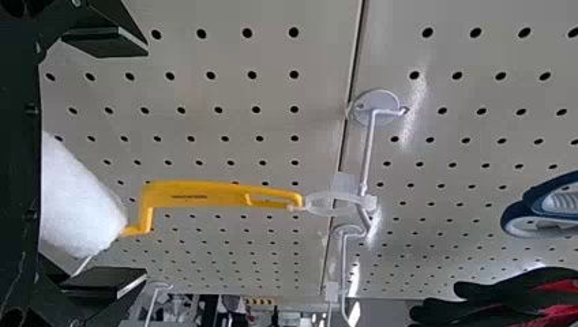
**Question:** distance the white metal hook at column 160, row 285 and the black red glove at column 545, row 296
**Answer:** 0.489 m.

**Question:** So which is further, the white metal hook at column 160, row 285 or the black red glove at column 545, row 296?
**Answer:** The white metal hook.

